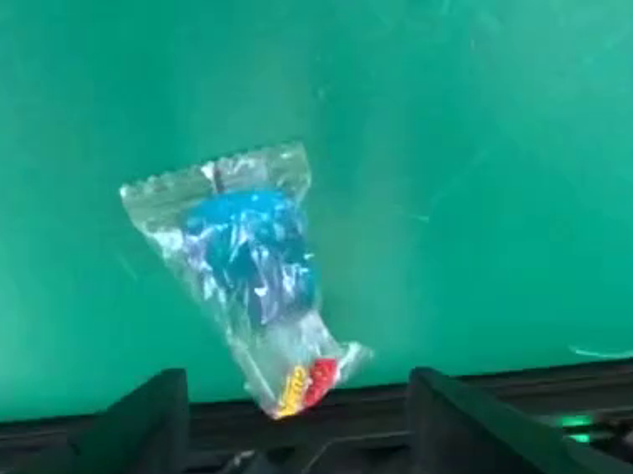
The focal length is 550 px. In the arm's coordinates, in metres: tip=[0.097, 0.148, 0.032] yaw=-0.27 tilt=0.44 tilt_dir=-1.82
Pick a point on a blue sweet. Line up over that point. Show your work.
Blue sweet: at (247, 270)
Going straight down, the gripper lands at: (297, 281)
Gap right in the image ~ -0.013 m
Gap up in the image ~ 0.005 m
Image right, in the arm's axes = (cos(yaw), sin(yaw)) = (cos(-0.27), sin(-0.27)) = (0.964, -0.267)
Image up, in the arm's axes = (-sin(yaw), cos(yaw)) = (0.267, 0.964)
Move = gap right * image right + gap up * image up = -0.013 * (0.964, -0.267) + 0.005 * (0.267, 0.964) = (-0.011, 0.008) m
New position = tip + move = (0.097, 0.148) + (-0.011, 0.008) = (0.086, 0.156) m
Distance to move = sqrt((-0.011)**2 + 0.008**2) = 0.014 m
Lined up already (within 0.02 m)? 0.014 < 0.02, so yes
